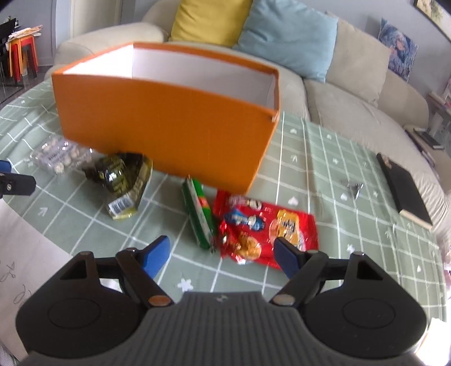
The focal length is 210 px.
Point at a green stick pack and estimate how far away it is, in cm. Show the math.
Location: (198, 213)
Endpoints: (189, 217), (211, 211)
Span in the image = √((211 − 189)² + (217 − 211)²) = 23 px
True span ≈ 2.3 cm
Depth = focal length × true span ÷ span in the image = 210 × 2.3 ÷ 23 = 21.0 cm
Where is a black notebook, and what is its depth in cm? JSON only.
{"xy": [403, 191], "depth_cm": 34.4}
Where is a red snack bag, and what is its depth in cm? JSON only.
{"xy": [265, 230], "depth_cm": 19.9}
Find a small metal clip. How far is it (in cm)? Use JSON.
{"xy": [352, 187], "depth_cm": 32.2}
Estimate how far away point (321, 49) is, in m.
0.703
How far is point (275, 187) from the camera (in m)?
0.280
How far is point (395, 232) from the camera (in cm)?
27.0
